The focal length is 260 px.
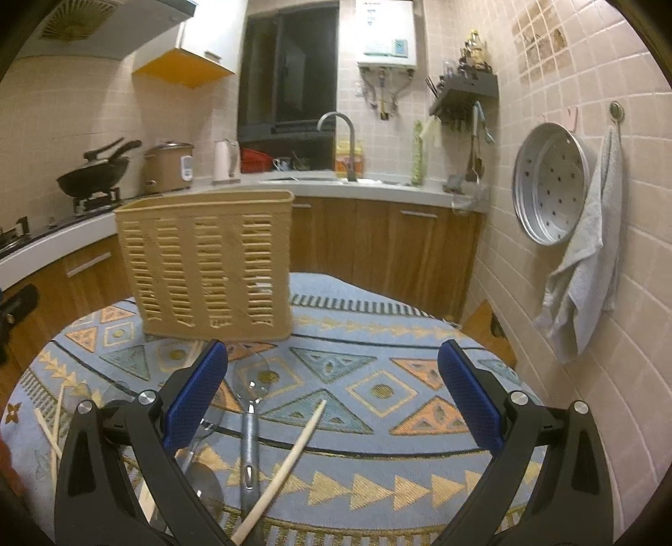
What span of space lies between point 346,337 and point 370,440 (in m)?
0.128

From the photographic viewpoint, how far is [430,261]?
1.017m

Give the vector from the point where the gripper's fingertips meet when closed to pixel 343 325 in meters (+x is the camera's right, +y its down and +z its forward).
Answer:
(0.009, 0.023, 0.170)

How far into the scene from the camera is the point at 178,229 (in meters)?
0.198

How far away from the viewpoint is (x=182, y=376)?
73mm

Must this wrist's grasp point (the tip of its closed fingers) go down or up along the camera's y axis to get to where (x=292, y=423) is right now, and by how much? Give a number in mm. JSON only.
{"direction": "down", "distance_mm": 78}

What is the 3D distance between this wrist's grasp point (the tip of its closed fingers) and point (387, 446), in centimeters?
10.2

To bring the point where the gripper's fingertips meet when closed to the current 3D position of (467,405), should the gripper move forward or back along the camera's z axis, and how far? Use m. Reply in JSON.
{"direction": "back", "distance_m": 0.055}

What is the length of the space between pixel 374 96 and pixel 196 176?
1.195 metres

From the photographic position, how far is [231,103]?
1.355 m

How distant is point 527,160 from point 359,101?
117.9 centimetres

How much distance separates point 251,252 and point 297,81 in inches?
66.99

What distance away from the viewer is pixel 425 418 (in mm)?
180

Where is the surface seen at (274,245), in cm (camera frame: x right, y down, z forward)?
(-5.3, -2.6, 22.3)

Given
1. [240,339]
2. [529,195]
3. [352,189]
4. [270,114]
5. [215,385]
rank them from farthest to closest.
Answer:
[270,114]
[352,189]
[529,195]
[240,339]
[215,385]

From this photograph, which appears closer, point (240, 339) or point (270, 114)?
point (240, 339)

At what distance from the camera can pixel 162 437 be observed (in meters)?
0.049

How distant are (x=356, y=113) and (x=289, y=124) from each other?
449 millimetres

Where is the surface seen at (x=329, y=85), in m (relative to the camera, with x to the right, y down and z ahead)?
(-0.037, -1.193, 1.313)

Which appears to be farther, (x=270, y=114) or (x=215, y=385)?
(x=270, y=114)

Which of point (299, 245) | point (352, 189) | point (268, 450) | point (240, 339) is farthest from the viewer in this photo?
point (299, 245)

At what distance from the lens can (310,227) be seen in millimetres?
1052

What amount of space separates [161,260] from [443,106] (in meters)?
1.165

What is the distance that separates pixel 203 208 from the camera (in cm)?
19.5

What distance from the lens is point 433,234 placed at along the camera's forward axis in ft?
3.186

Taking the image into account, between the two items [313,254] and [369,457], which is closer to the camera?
[369,457]

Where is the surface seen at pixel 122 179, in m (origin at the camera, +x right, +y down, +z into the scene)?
(-1.034, -0.458, 0.873)
